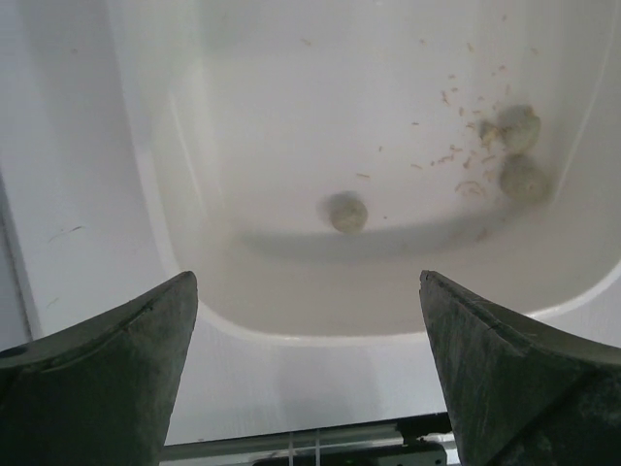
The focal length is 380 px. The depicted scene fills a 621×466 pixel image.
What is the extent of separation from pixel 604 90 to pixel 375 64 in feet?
0.547

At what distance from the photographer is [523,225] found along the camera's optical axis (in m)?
0.329

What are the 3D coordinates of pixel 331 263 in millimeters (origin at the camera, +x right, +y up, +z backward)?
(16, -26, -327)

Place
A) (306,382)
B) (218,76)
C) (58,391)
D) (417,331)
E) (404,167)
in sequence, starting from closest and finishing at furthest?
(58,391), (417,331), (218,76), (404,167), (306,382)

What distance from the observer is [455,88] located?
0.305m

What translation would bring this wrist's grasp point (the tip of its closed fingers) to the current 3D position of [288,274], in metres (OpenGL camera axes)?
(-0.019, -0.016, -0.172)

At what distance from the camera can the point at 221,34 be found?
282 mm

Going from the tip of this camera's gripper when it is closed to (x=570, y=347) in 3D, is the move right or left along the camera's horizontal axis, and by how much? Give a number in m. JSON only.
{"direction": "right", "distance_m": 0.053}

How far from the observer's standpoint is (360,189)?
1.042ft

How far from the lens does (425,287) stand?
0.143 meters

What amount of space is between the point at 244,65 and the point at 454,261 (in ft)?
0.787

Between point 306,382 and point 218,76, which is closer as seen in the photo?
point 218,76

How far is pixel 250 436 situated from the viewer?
0.373 meters

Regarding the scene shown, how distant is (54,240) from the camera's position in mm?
309

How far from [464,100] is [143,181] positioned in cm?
25.2

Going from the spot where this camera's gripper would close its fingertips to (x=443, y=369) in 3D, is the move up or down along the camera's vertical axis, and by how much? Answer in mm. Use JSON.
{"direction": "down", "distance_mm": 26}

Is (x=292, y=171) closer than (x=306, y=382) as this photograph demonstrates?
Yes

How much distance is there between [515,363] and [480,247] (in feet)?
0.912

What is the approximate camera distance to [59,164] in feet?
0.970

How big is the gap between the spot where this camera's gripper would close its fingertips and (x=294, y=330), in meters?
0.111

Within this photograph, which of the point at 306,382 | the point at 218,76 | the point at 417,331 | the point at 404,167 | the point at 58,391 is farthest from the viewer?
the point at 306,382

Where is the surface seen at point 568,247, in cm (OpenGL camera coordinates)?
(19.8, -1.0, -29.1)

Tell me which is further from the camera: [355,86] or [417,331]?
[355,86]

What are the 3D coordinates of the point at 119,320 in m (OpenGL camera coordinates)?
(-0.049, -0.022, -0.095)

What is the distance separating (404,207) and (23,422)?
0.296 m

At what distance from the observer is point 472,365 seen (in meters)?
0.101

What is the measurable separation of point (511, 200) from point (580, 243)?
0.210 ft
